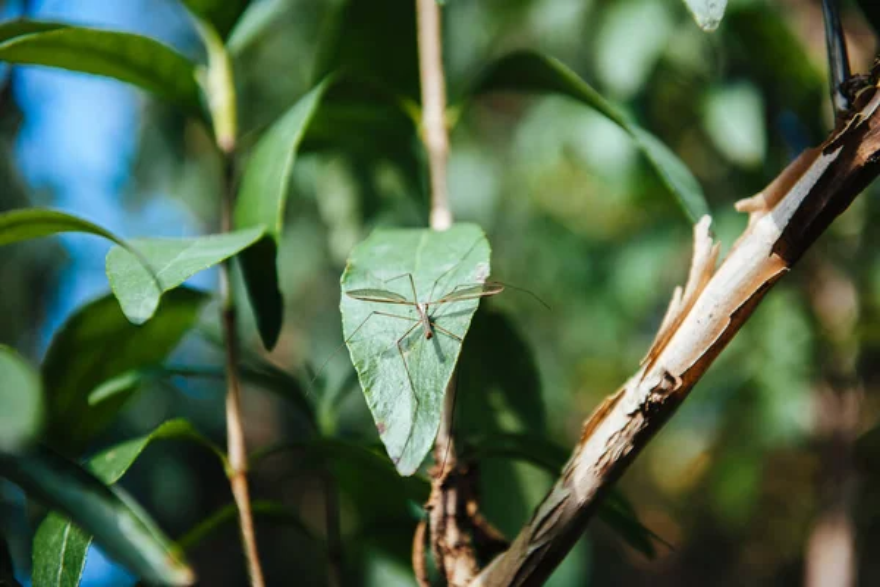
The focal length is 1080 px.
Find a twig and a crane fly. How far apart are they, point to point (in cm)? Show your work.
Twig: at (233, 391), depth: about 29.3 cm
Crane fly: at (420, 311), depth: about 24.4 cm
Gap in the image plane: about 5.6 cm
Depth gap = 29.3 - 24.4 = 4.9 cm
Distance = sqrt(gap in the image plane^2 + depth gap^2) = sqrt(5.6^2 + 4.9^2) = 7.4 cm
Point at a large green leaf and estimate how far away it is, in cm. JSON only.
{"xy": [270, 207], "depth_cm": 27.7}
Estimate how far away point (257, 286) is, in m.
0.28
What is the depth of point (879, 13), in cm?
27.9
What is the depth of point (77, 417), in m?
0.31
